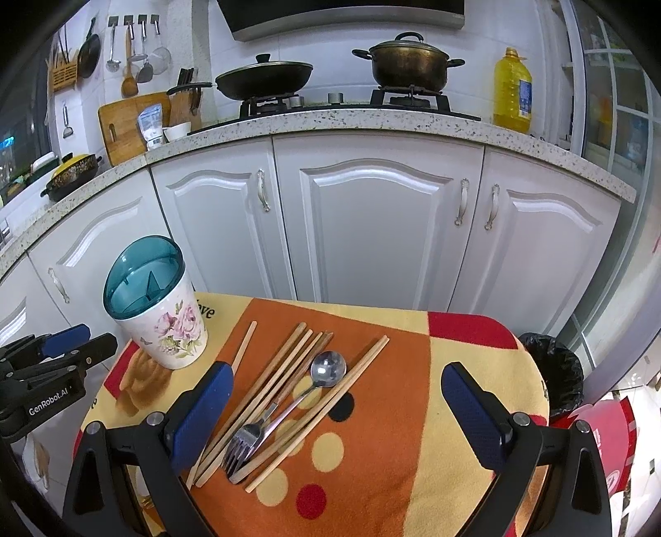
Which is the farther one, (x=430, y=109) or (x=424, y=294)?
(x=424, y=294)

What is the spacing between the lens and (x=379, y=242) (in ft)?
1.93

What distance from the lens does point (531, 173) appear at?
36.7cm

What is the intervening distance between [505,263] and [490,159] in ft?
0.86

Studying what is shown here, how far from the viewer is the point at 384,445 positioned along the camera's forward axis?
21.2 centimetres

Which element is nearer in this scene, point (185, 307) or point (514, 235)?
point (185, 307)

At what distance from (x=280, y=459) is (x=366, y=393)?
115 mm

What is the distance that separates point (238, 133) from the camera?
45.4cm

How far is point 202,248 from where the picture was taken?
0.75m

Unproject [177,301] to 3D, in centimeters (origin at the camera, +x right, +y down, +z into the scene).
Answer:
(-17.2, 0.9, 24.3)

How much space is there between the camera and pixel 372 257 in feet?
2.04

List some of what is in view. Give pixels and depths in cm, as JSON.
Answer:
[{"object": "holder", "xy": [155, 306], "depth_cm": 21.7}]

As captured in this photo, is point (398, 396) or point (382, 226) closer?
point (398, 396)

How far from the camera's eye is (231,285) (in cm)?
83.6

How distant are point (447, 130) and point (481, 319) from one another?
338 mm

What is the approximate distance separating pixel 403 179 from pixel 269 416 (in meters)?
0.48

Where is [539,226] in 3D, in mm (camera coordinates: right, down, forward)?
(478, -155, 433)

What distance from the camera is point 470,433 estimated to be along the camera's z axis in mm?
75
